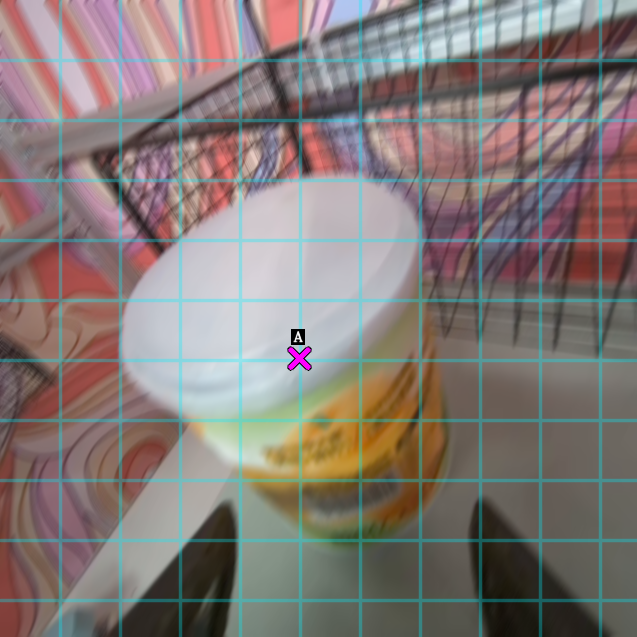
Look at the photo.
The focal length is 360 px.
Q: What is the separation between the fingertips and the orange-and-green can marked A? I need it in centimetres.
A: ~5.6 cm
